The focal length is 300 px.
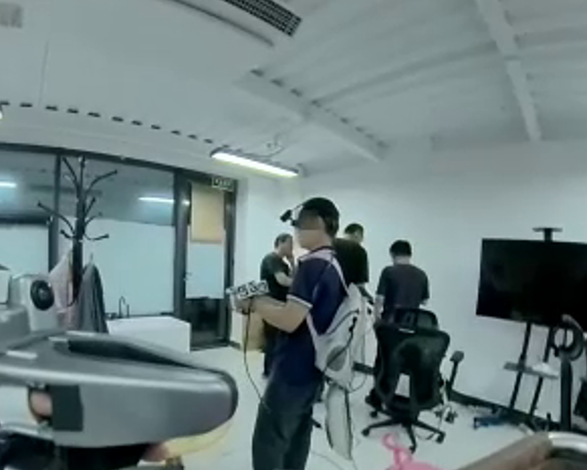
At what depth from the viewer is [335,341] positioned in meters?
1.12

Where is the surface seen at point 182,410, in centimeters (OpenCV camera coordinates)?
(-3.7, 5.9, 8.8)

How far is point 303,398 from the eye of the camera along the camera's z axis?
3.519ft

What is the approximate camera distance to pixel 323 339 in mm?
1113

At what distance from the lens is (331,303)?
44.71 inches

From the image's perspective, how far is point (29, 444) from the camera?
0.254ft

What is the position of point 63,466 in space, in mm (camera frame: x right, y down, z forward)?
(-93, 92, 78)

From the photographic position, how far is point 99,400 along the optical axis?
0.08 metres

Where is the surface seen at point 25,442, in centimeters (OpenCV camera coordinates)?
(-11.2, 8.3, 7.7)

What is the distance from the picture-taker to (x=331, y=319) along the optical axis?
1.14 meters

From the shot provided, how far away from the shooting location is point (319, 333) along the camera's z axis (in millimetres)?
1116

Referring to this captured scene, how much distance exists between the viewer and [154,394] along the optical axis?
0.09 metres
